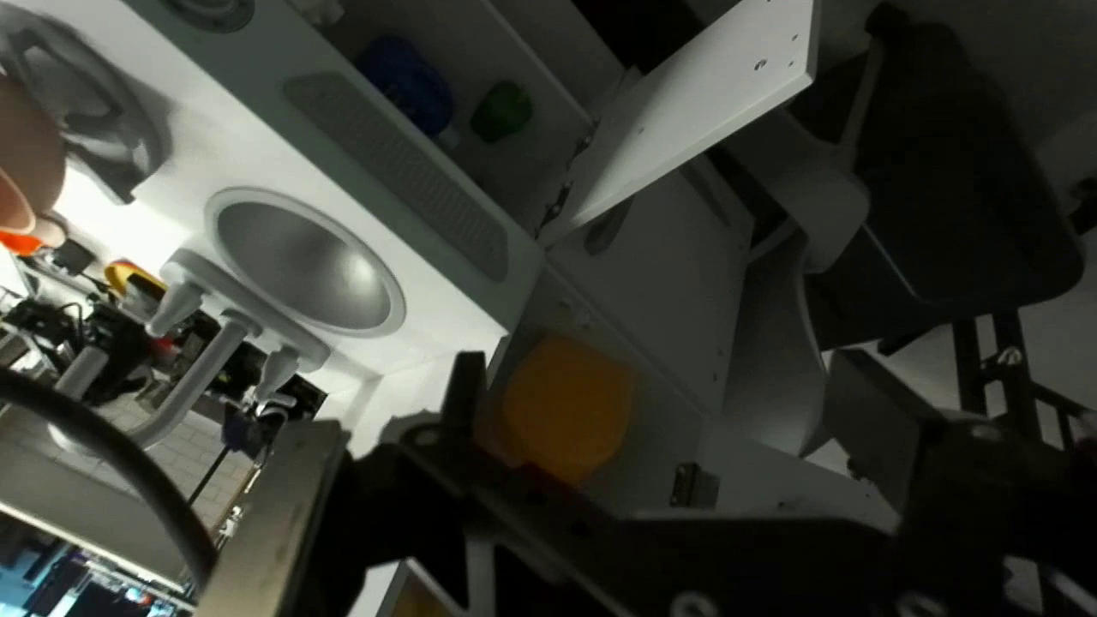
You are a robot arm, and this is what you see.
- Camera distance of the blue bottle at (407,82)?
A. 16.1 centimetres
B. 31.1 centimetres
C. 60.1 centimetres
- C.
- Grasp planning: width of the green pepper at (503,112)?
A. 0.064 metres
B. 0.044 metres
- A.
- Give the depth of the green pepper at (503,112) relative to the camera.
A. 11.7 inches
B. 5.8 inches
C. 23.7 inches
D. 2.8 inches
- C.
